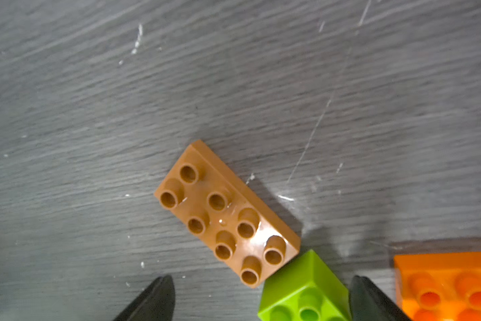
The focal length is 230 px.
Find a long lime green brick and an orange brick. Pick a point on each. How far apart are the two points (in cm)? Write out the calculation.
Long lime green brick: pixel (303, 311), depth ≈ 9.3 cm
Orange brick: pixel (202, 192), depth ≈ 9.9 cm
Gap across the image ≈ 6.2 cm
Depth gap = 9.9 − 9.3 = 0.6 cm
Distance = √(gap across the image² + depth gap²) = √(6.2² + 0.6²) = 6.2 cm
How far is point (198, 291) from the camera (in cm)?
12.8
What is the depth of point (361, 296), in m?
0.083
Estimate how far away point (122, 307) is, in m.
0.148
